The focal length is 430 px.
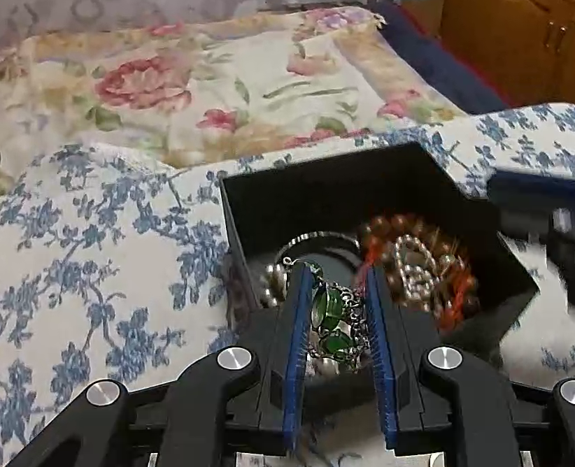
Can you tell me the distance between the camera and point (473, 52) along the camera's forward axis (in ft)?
5.22

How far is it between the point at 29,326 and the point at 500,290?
275 millimetres

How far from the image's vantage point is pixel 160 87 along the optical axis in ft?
3.20

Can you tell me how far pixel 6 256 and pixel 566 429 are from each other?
1.060 feet

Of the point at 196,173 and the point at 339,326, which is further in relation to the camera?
the point at 196,173

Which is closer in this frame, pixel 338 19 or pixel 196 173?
pixel 196 173

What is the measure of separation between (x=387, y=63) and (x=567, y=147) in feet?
2.67

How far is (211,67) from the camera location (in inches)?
41.46

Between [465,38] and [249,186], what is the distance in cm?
176.7

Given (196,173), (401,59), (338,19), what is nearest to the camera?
(196,173)

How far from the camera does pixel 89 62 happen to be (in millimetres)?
1083

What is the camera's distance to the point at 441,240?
9.81 inches

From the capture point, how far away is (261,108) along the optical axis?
90.8 centimetres

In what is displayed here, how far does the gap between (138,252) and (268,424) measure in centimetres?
22.1

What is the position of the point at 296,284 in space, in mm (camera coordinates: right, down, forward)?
(2, 14, 114)

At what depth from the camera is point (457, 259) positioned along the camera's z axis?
0.752 ft

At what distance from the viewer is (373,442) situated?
0.19 m

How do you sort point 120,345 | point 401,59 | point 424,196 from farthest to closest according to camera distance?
point 401,59 → point 424,196 → point 120,345

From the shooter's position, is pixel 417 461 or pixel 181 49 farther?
pixel 181 49

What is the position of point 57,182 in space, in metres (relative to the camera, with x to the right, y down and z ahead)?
(-0.335, -0.061, 0.559)

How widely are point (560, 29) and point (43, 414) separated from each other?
162.7 centimetres

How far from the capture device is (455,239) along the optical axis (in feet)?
0.79

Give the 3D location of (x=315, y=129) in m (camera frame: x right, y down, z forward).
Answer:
(0.055, -0.206, 0.840)
